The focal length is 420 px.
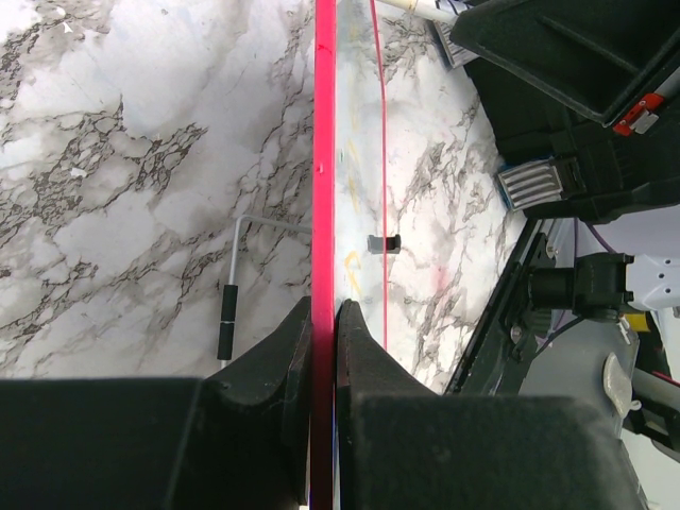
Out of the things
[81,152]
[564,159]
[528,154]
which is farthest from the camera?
[528,154]

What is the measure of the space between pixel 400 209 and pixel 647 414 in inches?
39.89

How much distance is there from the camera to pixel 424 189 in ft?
1.557

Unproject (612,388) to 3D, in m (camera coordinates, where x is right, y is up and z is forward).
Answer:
(0.546, -0.260, 0.833)

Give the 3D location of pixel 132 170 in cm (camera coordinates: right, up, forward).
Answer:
(-13.5, 5.8, 26.6)

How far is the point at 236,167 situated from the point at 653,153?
19.04 inches

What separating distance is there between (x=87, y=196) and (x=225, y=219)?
0.296ft

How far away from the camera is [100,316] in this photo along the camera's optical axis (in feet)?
0.821

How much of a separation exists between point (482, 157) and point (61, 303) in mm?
513

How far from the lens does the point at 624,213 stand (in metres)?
0.543

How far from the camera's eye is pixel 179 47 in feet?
0.952

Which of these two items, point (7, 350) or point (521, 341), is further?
point (521, 341)

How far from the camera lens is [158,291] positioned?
274mm

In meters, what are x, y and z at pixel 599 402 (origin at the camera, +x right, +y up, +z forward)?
(0.515, -0.285, 0.825)

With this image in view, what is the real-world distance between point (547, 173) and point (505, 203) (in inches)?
2.90

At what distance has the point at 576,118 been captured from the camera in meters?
0.492

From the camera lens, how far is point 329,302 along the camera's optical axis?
4.54 inches

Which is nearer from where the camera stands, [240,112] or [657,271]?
[240,112]

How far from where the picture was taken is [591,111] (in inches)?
7.39

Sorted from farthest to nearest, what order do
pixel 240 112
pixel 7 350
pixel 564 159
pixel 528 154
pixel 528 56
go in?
pixel 528 154 → pixel 564 159 → pixel 240 112 → pixel 7 350 → pixel 528 56

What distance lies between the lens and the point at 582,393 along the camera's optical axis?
765mm

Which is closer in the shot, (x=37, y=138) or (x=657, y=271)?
(x=37, y=138)

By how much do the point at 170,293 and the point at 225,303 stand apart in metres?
0.039
